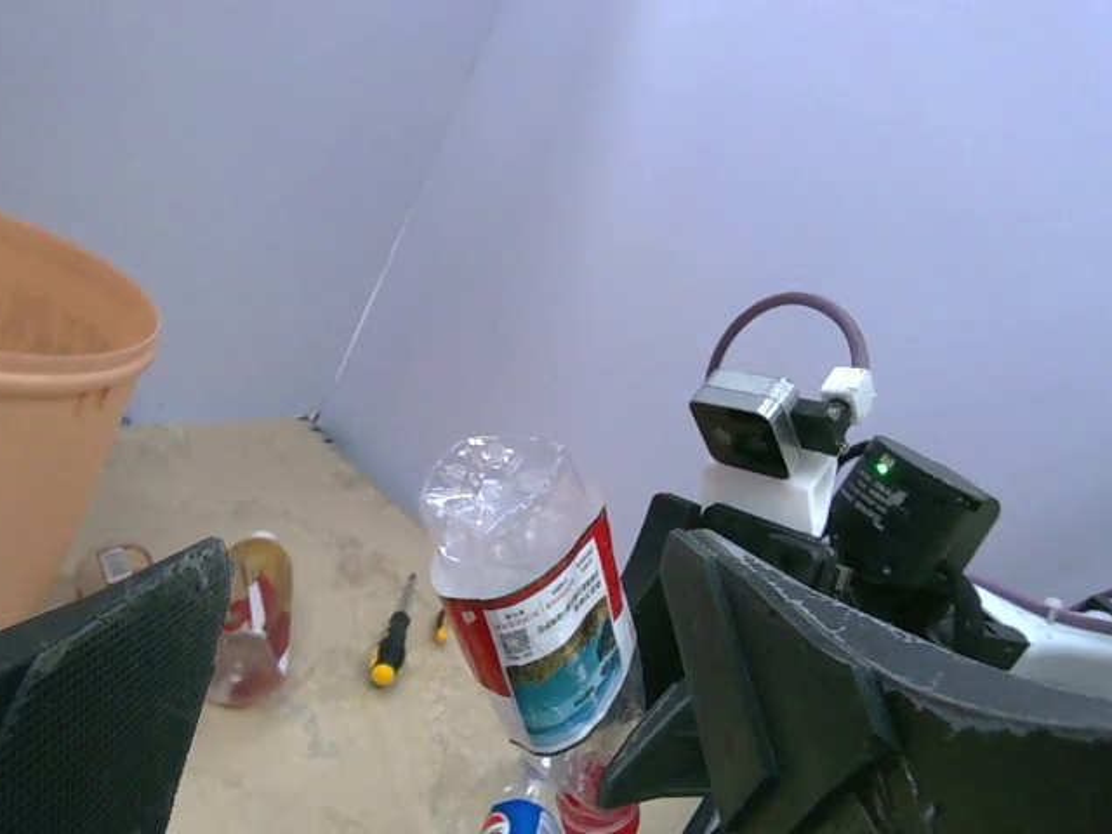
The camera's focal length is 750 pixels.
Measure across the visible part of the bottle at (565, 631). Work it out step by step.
Real size ≈ 5.8 cm
Opposite edges: (464, 655), (630, 616)
Size in the image = √((630 - 464)² + (655 - 616)²) = 171 px
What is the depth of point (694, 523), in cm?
32.7
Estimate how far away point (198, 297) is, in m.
0.86
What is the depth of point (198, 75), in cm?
71.7
